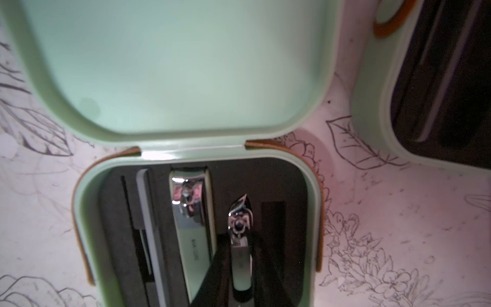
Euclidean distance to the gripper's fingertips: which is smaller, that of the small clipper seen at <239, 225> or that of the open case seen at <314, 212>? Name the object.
The small clipper
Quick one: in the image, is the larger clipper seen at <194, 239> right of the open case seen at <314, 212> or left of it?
Left
